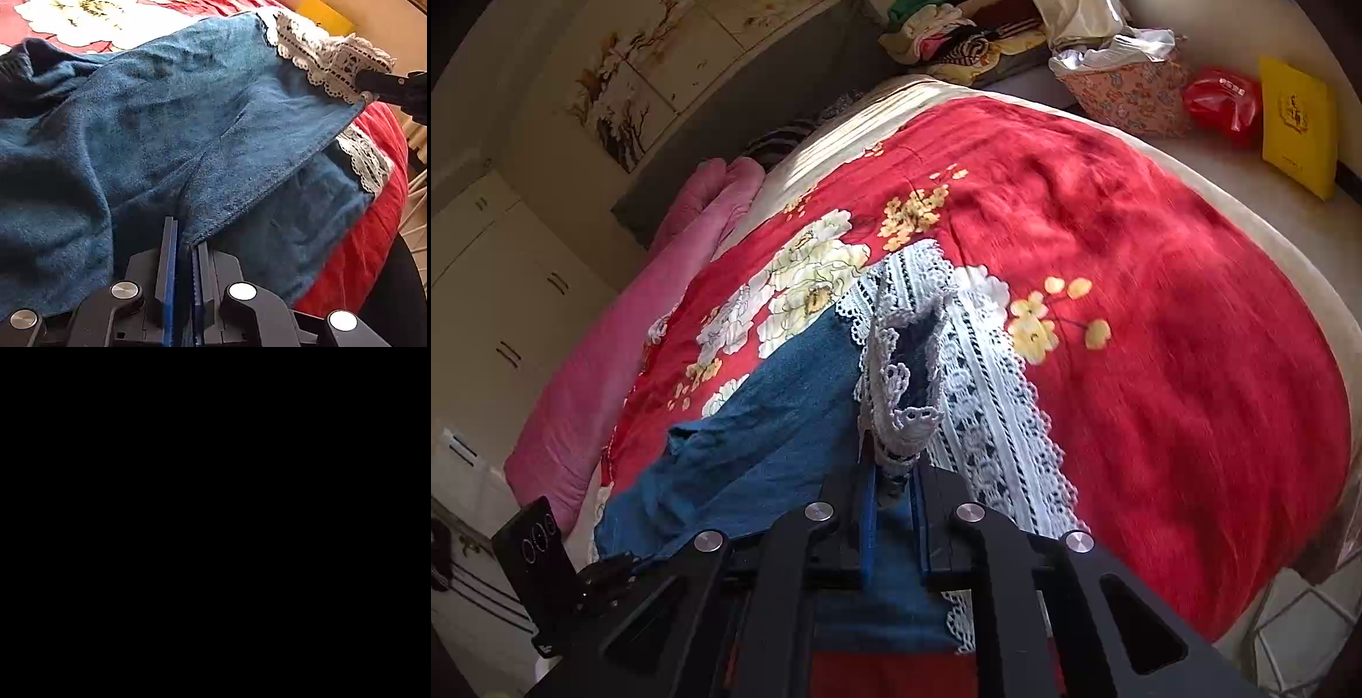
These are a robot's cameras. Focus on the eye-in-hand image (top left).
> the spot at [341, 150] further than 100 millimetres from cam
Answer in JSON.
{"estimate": true}
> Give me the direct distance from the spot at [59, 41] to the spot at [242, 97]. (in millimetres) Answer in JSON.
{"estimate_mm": 152}
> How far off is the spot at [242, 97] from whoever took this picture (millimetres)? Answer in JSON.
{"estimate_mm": 209}
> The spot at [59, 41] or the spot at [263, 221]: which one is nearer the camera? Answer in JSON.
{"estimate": "spot at [263, 221]"}
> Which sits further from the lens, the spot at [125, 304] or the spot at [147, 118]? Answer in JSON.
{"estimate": "spot at [147, 118]"}
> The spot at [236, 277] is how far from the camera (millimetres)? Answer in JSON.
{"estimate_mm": 91}
